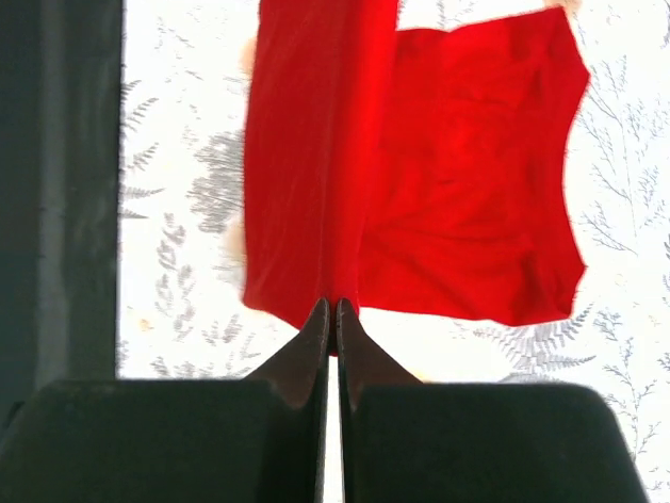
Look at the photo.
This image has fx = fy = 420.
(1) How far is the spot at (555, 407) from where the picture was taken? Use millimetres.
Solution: about 32 mm
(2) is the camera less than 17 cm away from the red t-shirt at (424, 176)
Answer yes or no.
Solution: no
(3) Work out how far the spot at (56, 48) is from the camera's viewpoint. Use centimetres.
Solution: about 33.7 cm
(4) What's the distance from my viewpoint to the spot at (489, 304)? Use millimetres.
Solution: about 325 mm
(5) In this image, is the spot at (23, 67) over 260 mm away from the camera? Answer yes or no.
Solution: yes
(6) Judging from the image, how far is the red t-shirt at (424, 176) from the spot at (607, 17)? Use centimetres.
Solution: about 19.4 cm
